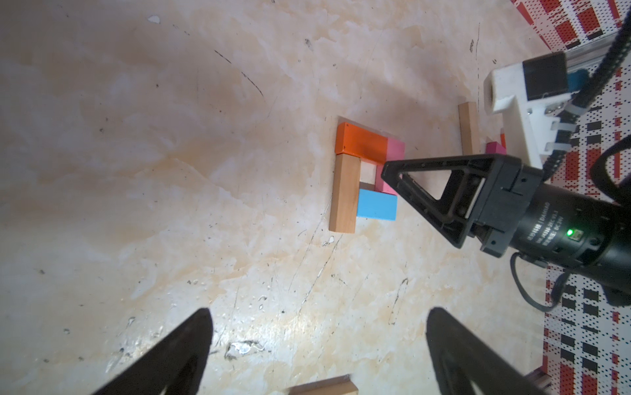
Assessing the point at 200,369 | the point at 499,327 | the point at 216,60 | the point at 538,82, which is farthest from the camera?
the point at 499,327

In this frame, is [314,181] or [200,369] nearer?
[200,369]

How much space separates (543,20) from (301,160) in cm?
68.0

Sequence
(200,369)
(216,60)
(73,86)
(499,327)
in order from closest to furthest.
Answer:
(200,369), (73,86), (216,60), (499,327)

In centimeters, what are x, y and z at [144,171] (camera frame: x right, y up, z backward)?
(-12.4, 1.6, -15.7)

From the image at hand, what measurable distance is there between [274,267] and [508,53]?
575 mm

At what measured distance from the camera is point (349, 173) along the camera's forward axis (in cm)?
22.9

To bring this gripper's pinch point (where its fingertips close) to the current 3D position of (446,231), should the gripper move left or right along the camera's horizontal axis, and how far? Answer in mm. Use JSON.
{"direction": "right", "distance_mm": 99}

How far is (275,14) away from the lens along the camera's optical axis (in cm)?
20.5

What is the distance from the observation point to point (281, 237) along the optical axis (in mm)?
207

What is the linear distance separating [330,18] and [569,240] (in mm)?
277

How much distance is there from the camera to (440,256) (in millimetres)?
324

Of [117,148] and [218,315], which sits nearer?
[117,148]

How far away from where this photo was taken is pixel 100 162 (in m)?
0.146

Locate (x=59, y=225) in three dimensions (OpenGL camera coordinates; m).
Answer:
(-0.160, -0.018, -0.137)

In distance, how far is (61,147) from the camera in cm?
13.7

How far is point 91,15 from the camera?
0.473 feet

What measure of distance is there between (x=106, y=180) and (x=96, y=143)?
0.92 inches

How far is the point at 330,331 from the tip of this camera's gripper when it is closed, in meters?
0.160

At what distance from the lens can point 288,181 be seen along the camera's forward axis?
0.688 ft

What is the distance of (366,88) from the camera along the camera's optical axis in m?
0.257

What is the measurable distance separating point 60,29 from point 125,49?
0.031 meters

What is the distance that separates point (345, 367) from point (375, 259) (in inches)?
4.44

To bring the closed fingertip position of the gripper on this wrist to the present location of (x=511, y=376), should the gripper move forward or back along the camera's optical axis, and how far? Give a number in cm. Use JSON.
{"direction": "back", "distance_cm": 3.6}

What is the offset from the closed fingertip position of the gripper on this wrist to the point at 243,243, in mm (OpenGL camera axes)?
(-65, 12, -94)

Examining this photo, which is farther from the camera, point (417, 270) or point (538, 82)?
point (417, 270)

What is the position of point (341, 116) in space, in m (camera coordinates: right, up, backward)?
(0.025, 0.080, -0.240)
